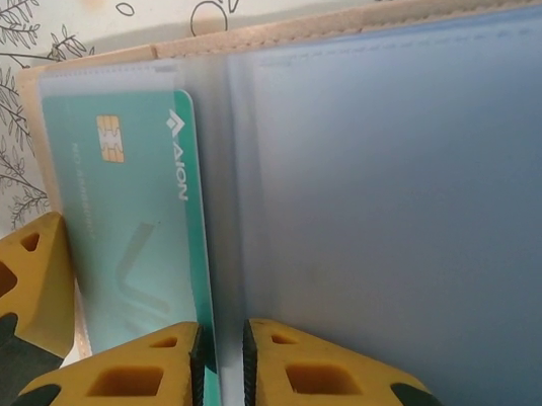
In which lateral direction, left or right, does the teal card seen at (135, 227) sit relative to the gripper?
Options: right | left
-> left
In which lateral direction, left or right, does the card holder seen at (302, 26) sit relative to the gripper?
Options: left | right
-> right
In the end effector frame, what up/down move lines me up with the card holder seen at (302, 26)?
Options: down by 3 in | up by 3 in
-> up by 3 in
